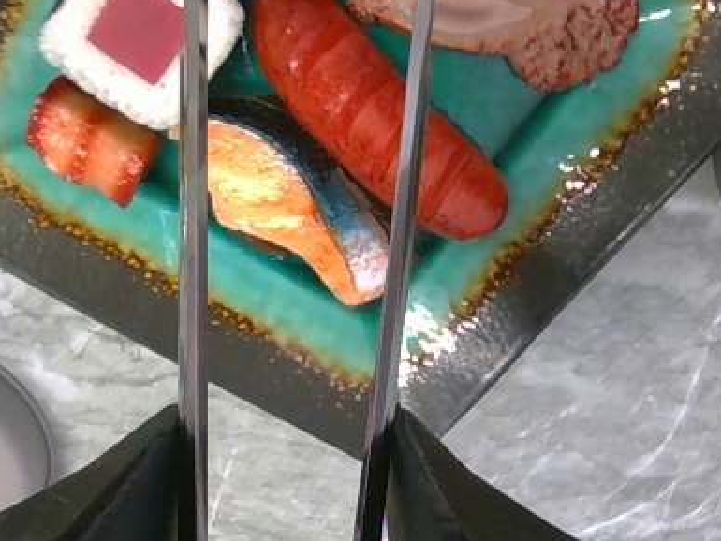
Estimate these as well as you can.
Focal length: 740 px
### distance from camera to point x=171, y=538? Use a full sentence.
From the lens, point x=171, y=538 is about 118mm away.

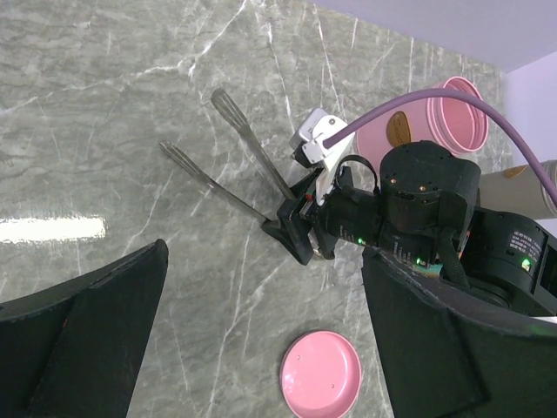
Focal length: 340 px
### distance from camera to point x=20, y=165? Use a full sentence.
From the lens, point x=20, y=165 is about 329mm away.

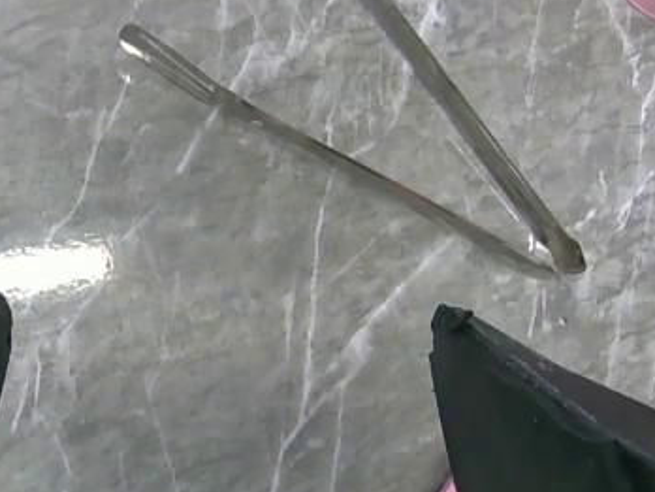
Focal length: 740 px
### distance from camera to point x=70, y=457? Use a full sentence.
From the lens, point x=70, y=457 is about 345mm away.

